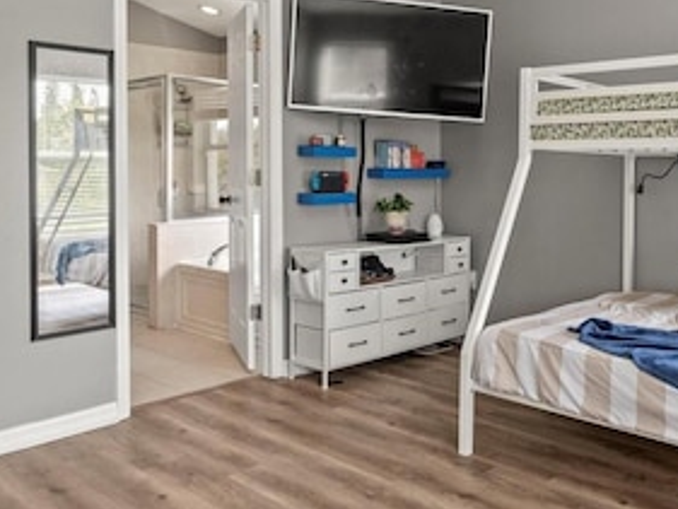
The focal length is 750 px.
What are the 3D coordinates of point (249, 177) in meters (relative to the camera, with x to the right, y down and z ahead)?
(-0.49, -0.47, 4.52)

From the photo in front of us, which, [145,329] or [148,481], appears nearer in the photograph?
[148,481]

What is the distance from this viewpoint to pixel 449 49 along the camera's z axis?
14.6ft

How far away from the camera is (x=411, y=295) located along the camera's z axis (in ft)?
15.1

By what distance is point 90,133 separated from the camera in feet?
12.3

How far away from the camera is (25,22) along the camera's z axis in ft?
11.7

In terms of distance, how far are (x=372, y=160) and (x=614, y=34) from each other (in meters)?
1.73

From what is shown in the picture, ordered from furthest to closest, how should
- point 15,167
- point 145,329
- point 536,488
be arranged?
point 145,329
point 15,167
point 536,488

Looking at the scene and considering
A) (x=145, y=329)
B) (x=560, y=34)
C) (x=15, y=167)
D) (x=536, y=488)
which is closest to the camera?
(x=536, y=488)

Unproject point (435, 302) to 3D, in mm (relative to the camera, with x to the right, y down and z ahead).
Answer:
(637, 299, 4760)

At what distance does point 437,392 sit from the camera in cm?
414

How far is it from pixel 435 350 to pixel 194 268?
192cm

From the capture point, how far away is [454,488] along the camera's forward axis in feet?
9.63

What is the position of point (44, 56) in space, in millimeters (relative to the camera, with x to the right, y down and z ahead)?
(-1287, -909, 3619)

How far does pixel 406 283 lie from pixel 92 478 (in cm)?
200

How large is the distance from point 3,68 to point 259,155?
139cm

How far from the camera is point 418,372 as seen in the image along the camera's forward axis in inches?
178

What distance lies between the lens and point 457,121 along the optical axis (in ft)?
16.1

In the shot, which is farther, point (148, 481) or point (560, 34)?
point (560, 34)

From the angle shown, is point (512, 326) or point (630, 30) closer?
point (512, 326)

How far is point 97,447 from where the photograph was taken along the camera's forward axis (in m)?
3.65

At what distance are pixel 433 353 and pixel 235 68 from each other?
2185 mm

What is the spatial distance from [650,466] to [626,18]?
2525 millimetres
